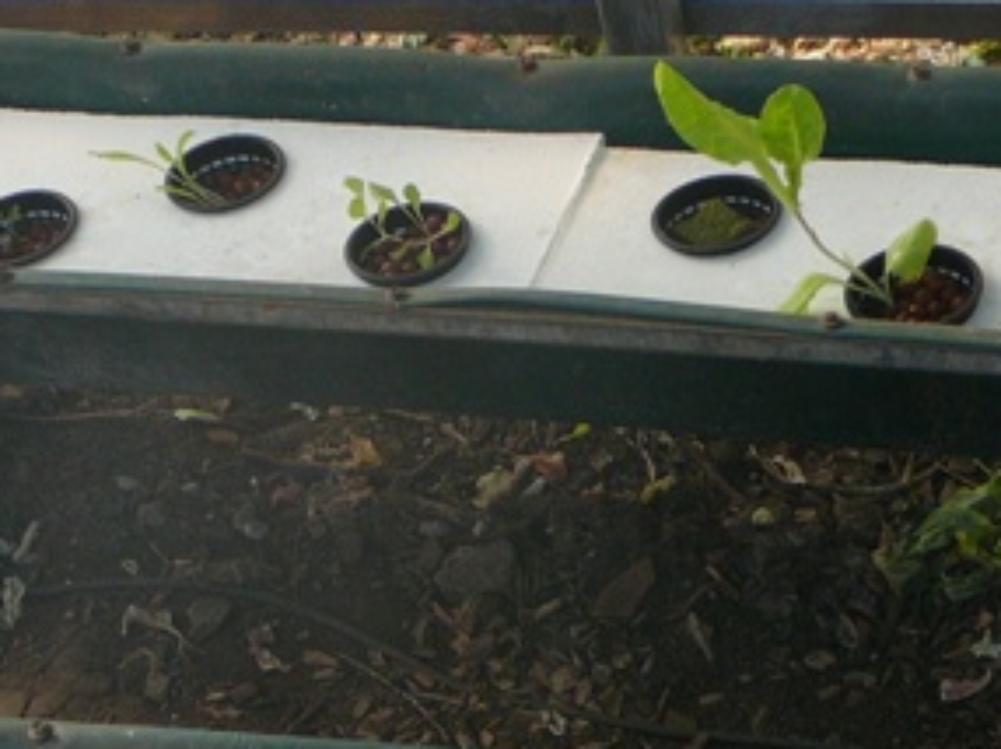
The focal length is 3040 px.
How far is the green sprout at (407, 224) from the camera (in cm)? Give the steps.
Edges: (349, 234), (469, 234)
Actual span ≈ 7.0 cm
Apparent span = 469 − 349 = 120 px
Distance from the camera = focal length × actual span ÷ apparent span = 3040 × 7.0 ÷ 120 = 177.3 cm
